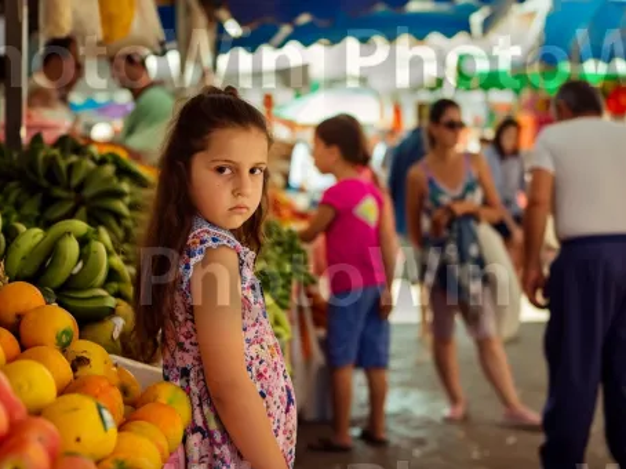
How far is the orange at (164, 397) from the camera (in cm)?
218.2
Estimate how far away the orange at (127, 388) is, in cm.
232.4
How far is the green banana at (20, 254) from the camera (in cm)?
286.5
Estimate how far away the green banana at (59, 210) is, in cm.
390.8
